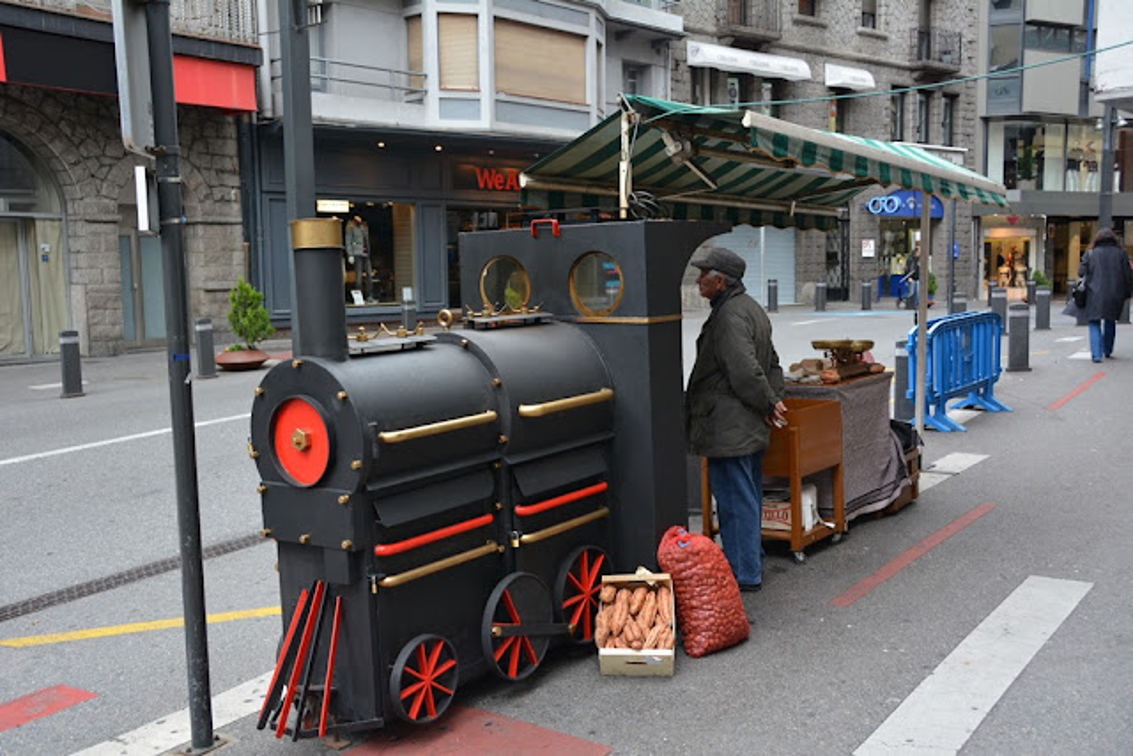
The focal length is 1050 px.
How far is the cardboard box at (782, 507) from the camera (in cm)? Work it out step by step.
Edges: (761, 517), (821, 517)
Actual size: about 37.4 cm
Size in the image = 821 - 761 = 60 px
Distance = focal length * actual size / size in the image = 1050 * 37.4 / 60 = 654.5 cm
